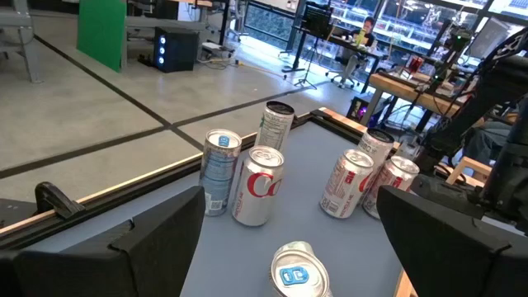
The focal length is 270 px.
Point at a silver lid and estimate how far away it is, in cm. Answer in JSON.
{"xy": [265, 155], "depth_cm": 40.7}
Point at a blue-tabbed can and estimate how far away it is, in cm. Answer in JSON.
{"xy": [223, 145], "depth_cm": 38.3}
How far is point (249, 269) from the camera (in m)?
0.383
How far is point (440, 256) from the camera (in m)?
0.073
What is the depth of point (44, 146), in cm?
161.4
